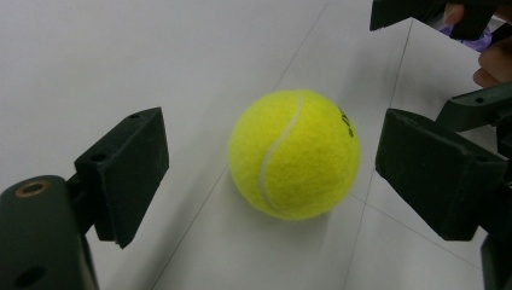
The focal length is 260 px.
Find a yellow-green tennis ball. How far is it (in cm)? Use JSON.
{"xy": [294, 141], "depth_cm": 10.9}
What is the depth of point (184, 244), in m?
0.14
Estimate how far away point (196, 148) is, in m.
0.16
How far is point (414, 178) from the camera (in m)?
0.07
